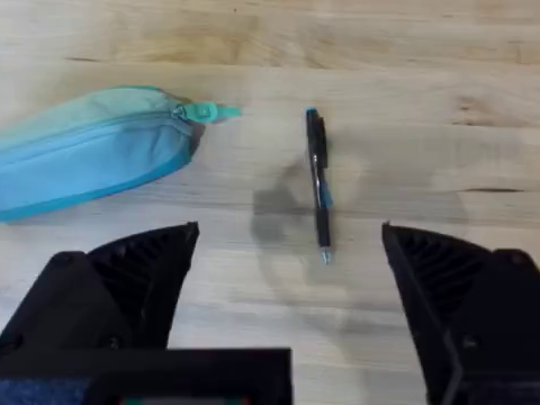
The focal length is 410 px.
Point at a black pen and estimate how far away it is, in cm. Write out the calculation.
Location: (317, 183)
Endpoints: (314, 108), (326, 261)
Apparent size = √((326 - 314)² + (261 - 108)²) = 153 px
Actual size ≈ 14.5 cm
Depth = focal length · actual size / apparent size = 410 · 14.5 / 153 = 38.9 cm
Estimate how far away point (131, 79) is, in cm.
39.5
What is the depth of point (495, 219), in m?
0.383
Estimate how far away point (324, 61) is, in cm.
38.3
